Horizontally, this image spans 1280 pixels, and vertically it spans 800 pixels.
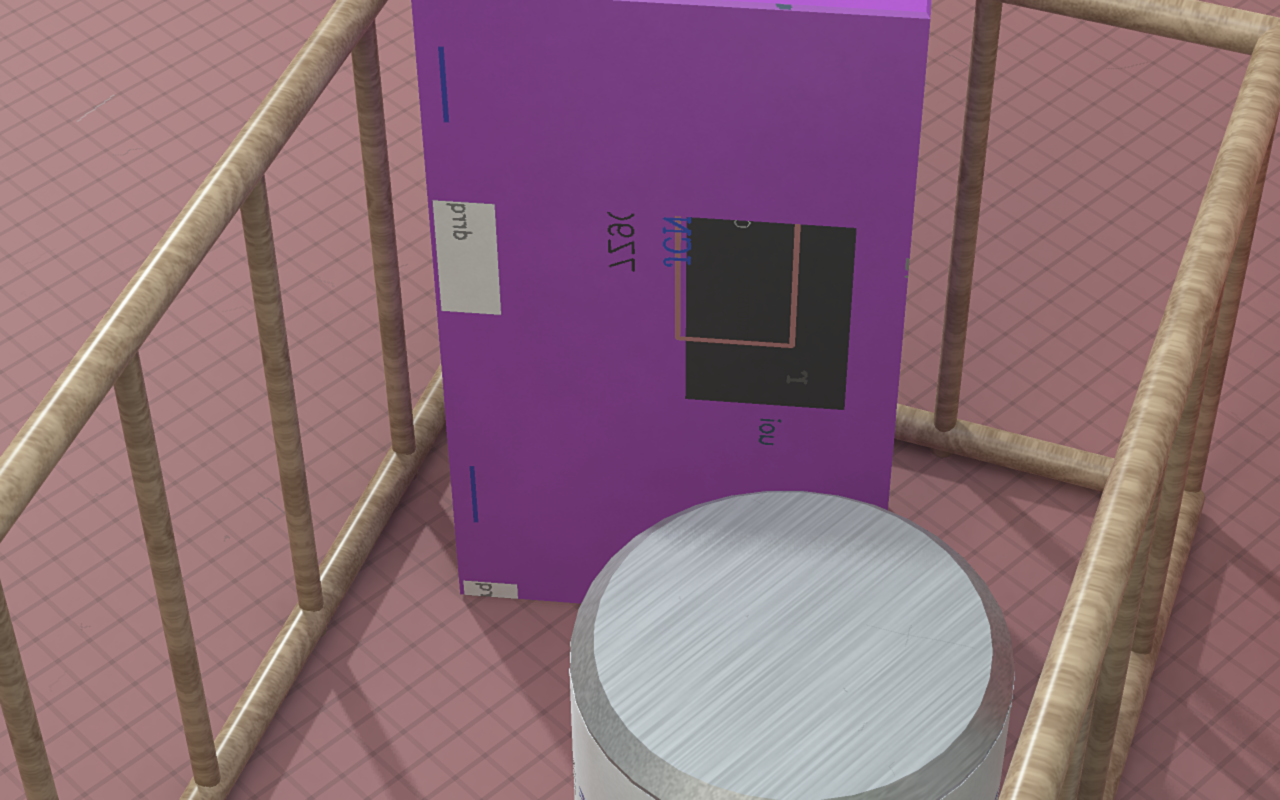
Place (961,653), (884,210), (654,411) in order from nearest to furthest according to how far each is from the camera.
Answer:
1. (961,653)
2. (884,210)
3. (654,411)

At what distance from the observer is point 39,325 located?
0.66m

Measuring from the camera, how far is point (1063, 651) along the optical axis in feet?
1.35

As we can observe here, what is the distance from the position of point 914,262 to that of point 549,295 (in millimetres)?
169

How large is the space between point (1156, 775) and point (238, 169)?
0.23m

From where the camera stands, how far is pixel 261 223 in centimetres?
50.6

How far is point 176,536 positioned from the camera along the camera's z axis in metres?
0.61

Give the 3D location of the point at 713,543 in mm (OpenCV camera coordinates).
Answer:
(13, 25, 464)

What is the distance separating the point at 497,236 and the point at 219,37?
0.25m

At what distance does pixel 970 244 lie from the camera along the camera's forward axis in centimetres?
58.2

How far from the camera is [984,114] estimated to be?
0.56 m

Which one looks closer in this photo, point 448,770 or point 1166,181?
point 448,770

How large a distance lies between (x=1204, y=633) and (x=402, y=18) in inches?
11.43

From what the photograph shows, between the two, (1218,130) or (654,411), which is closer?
(654,411)

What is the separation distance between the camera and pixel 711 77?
1.605ft

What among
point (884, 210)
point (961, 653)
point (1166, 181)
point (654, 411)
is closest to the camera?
point (961, 653)

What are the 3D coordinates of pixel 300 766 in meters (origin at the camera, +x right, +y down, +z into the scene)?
(-0.071, 0.077, 0.568)

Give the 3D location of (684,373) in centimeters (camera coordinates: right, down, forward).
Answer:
(0.9, -0.5, 54.3)

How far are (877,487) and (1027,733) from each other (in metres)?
0.16

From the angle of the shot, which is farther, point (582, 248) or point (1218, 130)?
point (1218, 130)

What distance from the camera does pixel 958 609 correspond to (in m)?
0.45

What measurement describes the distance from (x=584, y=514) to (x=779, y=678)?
140mm

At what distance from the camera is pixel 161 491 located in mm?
492
